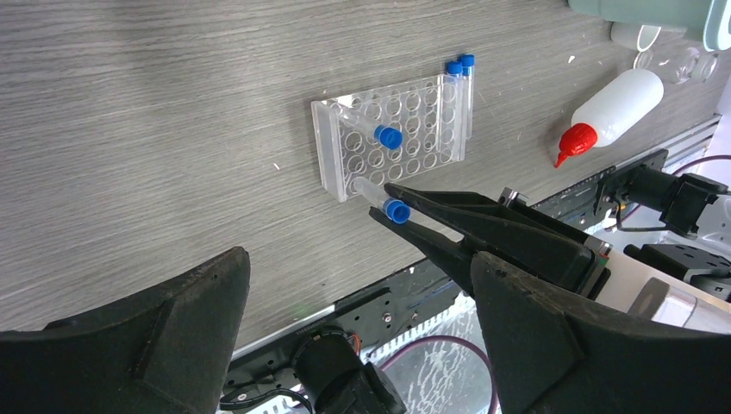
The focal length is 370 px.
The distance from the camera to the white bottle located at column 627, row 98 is 44.7 cm.
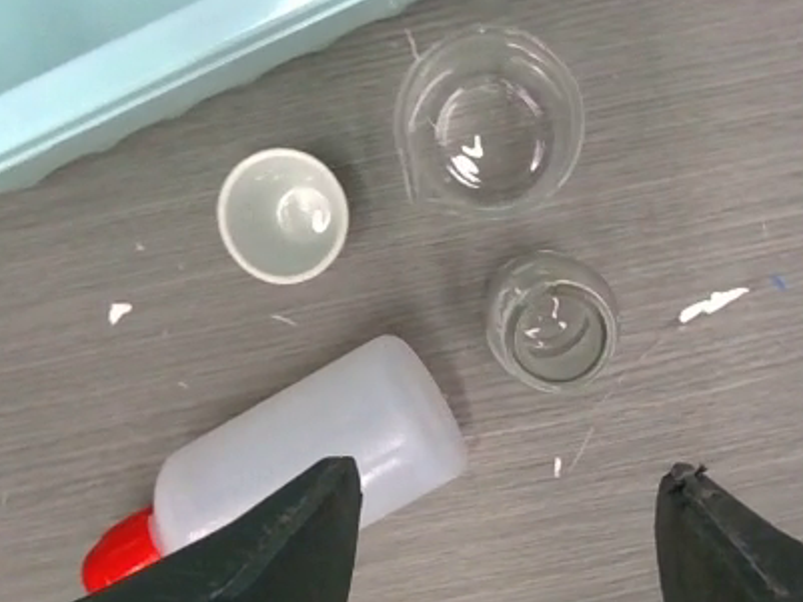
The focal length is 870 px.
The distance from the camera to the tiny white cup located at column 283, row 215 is 31.3 cm.
